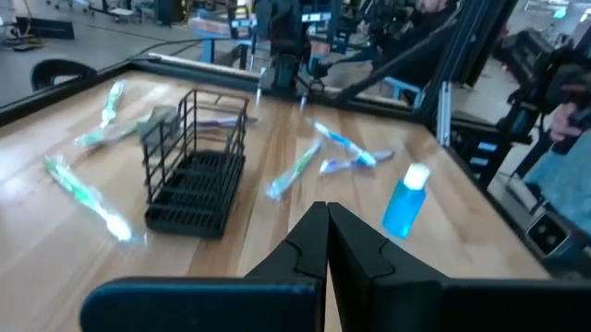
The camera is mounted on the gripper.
<question>In the photo, does the white cap at (417, 173) need to be moved right or left to come in line with the stationary gripper?</question>
<answer>Left.</answer>
<question>To back off from the small blue bottle, should the gripper slide right or left?</question>
<answer>Left.</answer>
